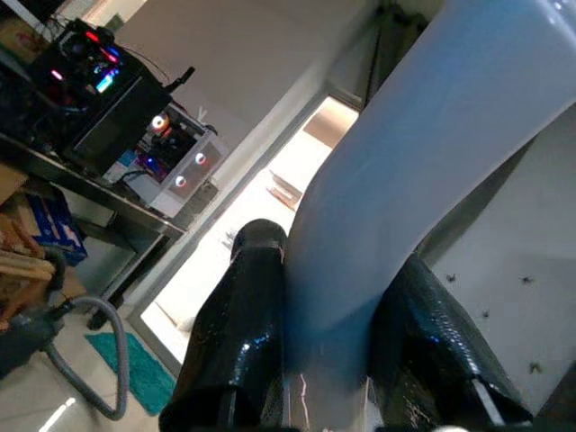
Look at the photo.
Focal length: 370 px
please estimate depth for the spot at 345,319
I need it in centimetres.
6.9

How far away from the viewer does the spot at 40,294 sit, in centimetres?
109.8

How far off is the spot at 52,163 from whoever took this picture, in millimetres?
1110

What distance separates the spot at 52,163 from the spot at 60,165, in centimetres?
2.6

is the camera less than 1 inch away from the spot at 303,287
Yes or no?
No.

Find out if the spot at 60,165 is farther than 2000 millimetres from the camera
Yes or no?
No.

